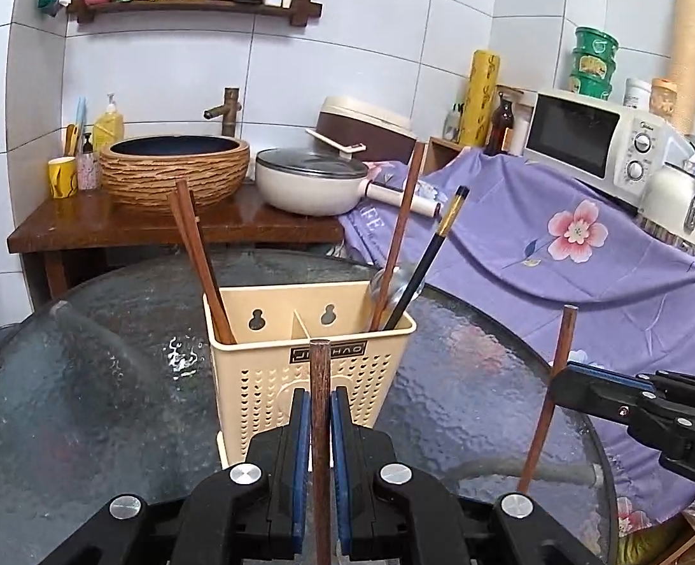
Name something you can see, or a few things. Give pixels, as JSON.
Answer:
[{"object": "cream utensil holder", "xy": [300, 363]}]

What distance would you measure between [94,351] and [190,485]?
0.748ft

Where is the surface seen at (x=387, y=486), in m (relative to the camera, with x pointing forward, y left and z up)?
(0.073, -0.009, -0.042)

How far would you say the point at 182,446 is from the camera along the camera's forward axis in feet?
1.038

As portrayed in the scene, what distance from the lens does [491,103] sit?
119.2 centimetres

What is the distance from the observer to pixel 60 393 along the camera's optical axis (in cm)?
32.7

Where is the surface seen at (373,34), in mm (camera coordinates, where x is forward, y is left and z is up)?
(1136, -102, 842)

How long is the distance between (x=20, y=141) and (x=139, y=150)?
1.155 ft

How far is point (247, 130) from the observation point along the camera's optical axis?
45.56 inches

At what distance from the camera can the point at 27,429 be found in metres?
0.271

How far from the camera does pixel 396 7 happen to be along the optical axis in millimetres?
1106

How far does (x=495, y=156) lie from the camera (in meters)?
1.090

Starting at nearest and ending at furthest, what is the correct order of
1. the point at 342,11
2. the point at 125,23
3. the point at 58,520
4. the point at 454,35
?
the point at 58,520 < the point at 125,23 < the point at 342,11 < the point at 454,35

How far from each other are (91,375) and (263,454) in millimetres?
388

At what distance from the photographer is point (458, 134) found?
1.308 m

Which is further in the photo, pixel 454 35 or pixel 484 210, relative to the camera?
pixel 454 35

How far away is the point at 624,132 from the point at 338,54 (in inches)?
35.34

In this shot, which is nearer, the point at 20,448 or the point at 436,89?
the point at 20,448
